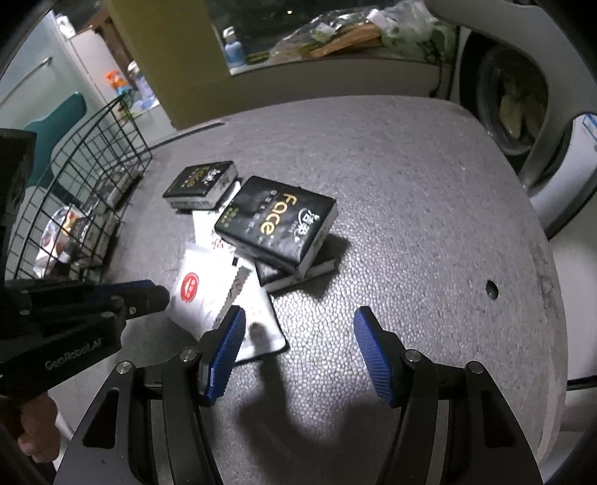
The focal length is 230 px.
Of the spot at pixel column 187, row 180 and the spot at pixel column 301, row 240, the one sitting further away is the spot at pixel column 187, row 180.
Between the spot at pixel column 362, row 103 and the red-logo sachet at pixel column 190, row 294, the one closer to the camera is the red-logo sachet at pixel column 190, row 294.
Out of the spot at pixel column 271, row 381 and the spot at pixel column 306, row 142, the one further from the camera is the spot at pixel column 306, row 142.
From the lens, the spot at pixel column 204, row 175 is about 17.5cm away.
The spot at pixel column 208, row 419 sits 11.4cm from the camera.
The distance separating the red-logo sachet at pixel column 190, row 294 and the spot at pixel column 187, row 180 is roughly 10.2cm.
